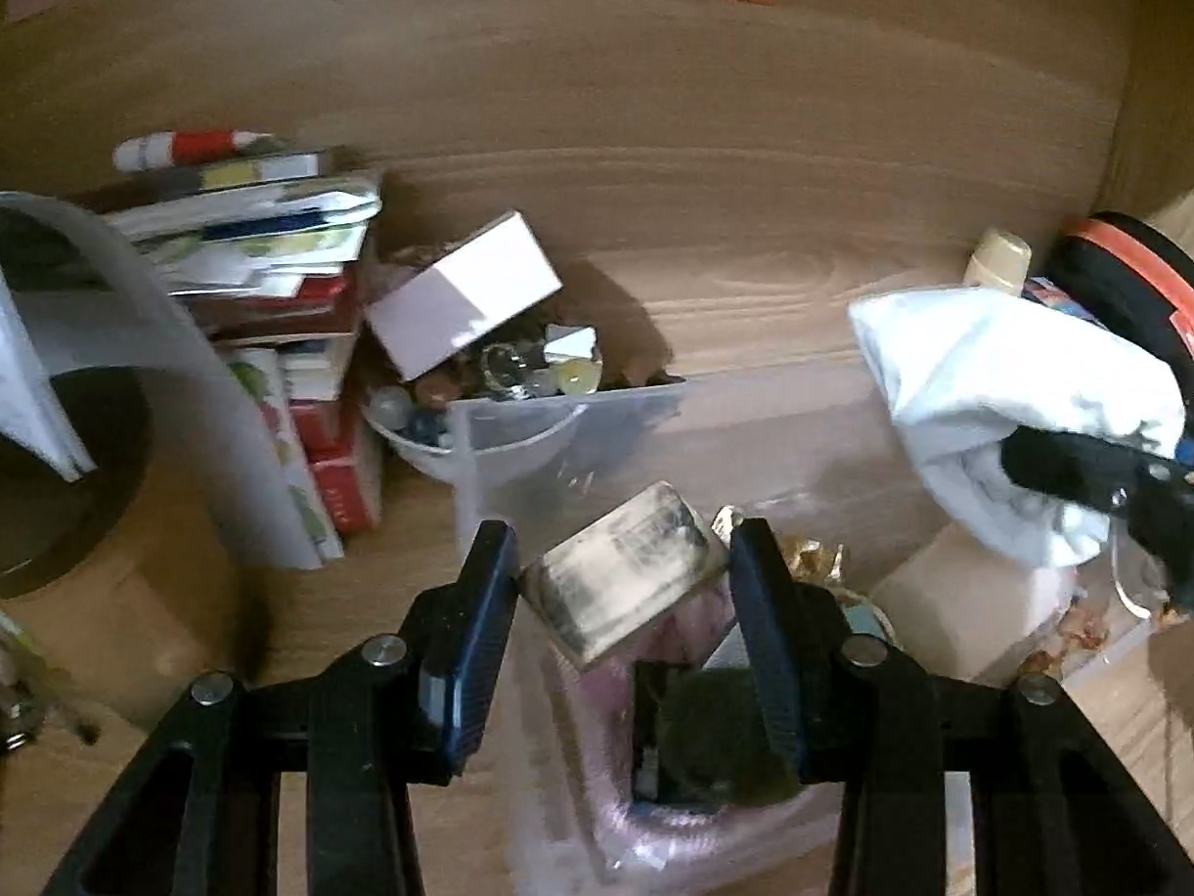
**Question:** If this photo were rotated a quarter turn clockwise, which part would the white cloth pouch end up in, top or bottom?
[A] bottom [B] top
**Answer:** A

**Question:** Does the white cloth pouch come after or before the image centre in a right-to-left scan?
[A] after [B] before
**Answer:** B

